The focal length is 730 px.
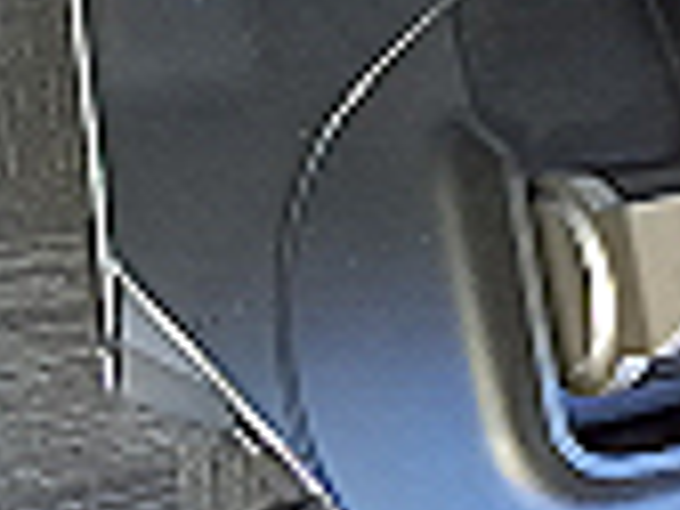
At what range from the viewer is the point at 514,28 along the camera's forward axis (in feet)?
1.669

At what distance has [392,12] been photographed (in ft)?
1.500

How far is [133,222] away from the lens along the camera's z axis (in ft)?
1.324

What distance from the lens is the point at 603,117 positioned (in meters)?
0.497

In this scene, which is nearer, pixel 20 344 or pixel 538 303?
pixel 538 303

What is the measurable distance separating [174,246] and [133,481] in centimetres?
36.5

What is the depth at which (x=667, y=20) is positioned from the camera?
1.720 ft

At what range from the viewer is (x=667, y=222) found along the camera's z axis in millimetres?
307

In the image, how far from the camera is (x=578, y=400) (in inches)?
18.19

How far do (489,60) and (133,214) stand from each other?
261 mm

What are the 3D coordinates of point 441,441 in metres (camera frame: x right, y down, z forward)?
(0.058, 0.105, 0.408)

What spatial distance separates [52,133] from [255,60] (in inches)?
12.96

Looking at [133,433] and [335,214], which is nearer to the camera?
[335,214]

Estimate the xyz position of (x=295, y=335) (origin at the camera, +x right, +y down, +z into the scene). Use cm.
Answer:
(-2.4, 4.4, 40.7)

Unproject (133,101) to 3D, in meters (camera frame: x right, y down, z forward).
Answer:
(-0.115, -0.087, 0.416)

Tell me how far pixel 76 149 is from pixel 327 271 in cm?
37.4

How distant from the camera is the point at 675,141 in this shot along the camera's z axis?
503 millimetres

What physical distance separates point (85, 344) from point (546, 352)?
447mm

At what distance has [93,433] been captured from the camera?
68.3 centimetres

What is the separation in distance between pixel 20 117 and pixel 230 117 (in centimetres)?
34.5
